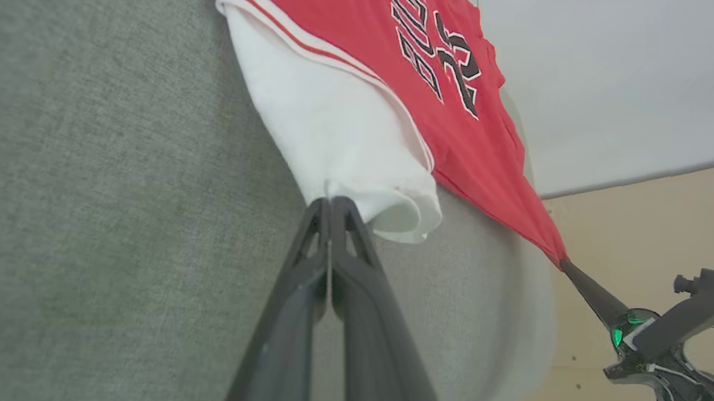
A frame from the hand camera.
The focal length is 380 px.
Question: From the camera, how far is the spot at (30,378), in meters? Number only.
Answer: 0.099

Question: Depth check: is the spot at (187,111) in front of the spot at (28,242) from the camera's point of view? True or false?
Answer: false

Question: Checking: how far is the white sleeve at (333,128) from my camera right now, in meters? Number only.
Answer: 0.174

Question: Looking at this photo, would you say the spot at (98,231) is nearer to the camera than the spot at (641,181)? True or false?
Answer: true

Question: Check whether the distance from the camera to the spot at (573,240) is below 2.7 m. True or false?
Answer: true

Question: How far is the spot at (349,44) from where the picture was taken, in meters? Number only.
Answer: 0.209

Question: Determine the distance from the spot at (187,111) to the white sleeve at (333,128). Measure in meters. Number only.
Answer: 0.064

